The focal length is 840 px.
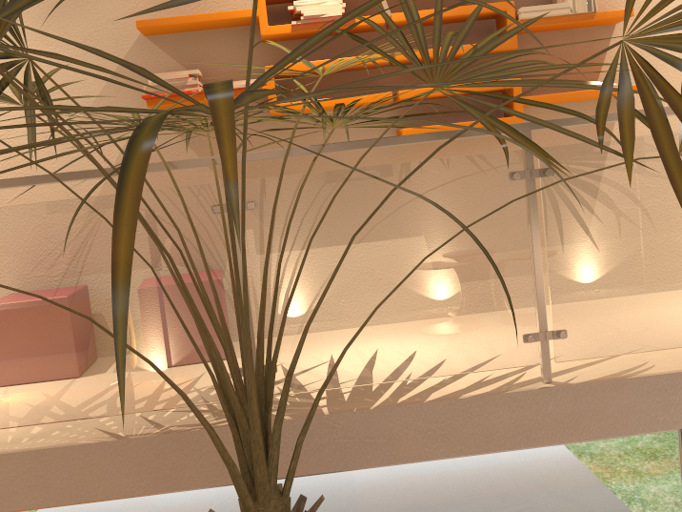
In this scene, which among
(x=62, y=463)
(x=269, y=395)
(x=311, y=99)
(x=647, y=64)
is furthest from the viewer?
(x=311, y=99)

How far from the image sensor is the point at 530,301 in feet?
9.47

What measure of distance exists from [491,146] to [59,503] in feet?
8.61

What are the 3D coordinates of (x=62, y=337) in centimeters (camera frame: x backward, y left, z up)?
(-279, 93, -27)

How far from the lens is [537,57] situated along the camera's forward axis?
13.9 ft

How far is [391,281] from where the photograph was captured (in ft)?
9.34

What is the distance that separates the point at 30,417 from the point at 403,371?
4.14 ft

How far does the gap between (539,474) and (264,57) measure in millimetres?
2360

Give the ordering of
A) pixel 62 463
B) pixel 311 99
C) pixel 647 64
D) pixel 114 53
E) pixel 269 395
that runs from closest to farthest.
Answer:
pixel 647 64 → pixel 269 395 → pixel 62 463 → pixel 311 99 → pixel 114 53

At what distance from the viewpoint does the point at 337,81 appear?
418cm

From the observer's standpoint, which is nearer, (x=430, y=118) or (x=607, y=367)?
(x=607, y=367)

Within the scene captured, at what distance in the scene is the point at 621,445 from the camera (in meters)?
2.96

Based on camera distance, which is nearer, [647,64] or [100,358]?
[647,64]

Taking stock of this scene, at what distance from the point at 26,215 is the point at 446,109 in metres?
2.23

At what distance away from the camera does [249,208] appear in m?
2.78

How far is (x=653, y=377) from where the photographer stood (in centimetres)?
291

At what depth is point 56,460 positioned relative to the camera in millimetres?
2798

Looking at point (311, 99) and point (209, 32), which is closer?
point (311, 99)

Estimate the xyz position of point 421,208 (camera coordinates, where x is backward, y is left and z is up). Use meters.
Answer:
(-2.83, -0.27, 0.16)

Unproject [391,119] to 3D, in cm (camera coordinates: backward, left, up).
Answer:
(-117, -7, 19)

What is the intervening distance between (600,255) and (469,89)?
4.59 ft

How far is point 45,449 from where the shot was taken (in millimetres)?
2791

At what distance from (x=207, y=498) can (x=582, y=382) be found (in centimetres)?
134
